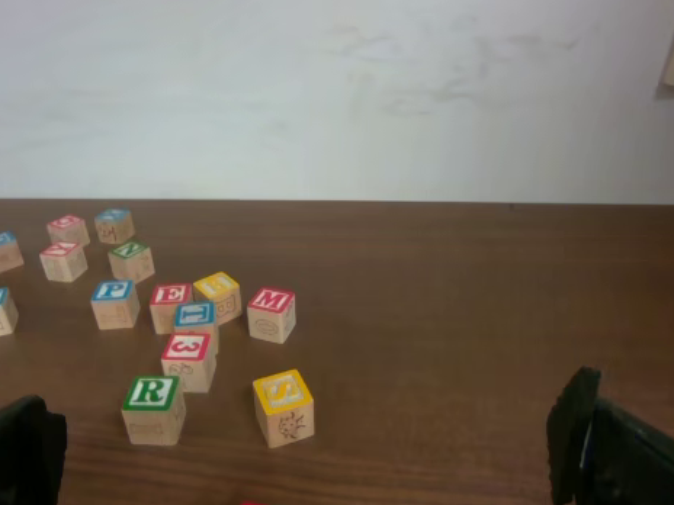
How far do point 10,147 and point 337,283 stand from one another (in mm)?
509

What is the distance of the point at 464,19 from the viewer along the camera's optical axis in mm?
525

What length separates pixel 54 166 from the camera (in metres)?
0.618

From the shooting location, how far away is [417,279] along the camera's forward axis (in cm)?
46.7

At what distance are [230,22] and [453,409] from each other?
46.6 cm

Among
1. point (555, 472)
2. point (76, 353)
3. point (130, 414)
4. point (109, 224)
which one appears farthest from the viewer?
point (109, 224)

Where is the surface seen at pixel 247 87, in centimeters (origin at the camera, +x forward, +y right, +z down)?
(56.3, -10.9, -20.0)

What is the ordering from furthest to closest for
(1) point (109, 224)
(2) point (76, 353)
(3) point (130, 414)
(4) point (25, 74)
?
(4) point (25, 74) > (1) point (109, 224) > (2) point (76, 353) > (3) point (130, 414)

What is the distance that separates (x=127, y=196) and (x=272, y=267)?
0.966 feet

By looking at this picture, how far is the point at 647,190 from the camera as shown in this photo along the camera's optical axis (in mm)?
619

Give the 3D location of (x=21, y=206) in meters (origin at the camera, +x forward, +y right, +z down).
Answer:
(0.615, -0.445, -0.065)

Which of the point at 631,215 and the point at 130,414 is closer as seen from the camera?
the point at 130,414

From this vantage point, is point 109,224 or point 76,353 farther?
point 109,224

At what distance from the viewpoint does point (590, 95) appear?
0.563m

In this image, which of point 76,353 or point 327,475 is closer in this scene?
point 327,475

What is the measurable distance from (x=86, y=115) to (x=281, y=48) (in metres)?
0.272

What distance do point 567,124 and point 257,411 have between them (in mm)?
493

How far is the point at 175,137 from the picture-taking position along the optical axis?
595 millimetres

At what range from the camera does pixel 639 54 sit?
541mm

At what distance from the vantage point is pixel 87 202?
2.051 ft

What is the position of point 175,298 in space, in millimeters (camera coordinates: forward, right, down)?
(375, -134, 38)

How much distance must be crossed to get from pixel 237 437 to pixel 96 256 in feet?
1.000

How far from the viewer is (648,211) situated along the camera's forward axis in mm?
609
